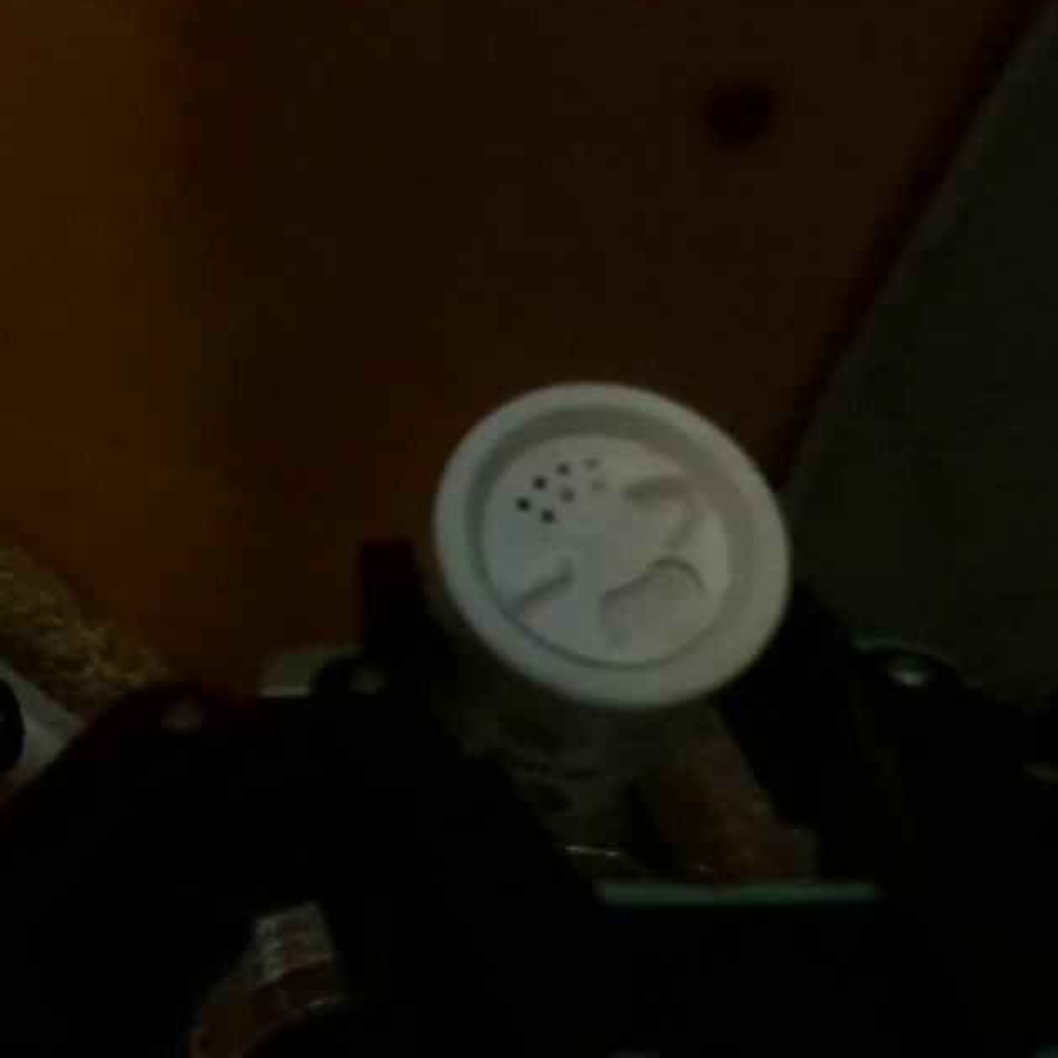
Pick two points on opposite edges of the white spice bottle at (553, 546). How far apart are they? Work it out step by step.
Physical size ~ 3.9 cm
Edges: (455, 449), (706, 696)
Size in pixels = sqrt((706 - 455)**2 + (696 - 449)**2) = 352 px
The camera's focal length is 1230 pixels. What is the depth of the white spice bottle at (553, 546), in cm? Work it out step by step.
Distance from the camera = focal length * physical size / size in pixels = 1230 * 3.9 / 352 = 13.6 cm
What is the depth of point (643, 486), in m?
0.146
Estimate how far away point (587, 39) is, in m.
0.238
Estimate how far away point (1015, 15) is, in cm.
24.6
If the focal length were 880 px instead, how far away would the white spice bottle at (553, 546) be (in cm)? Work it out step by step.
Distance from the camera = focal length * physical size / size in pixels = 880 * 3.9 / 352 = 9.8 cm
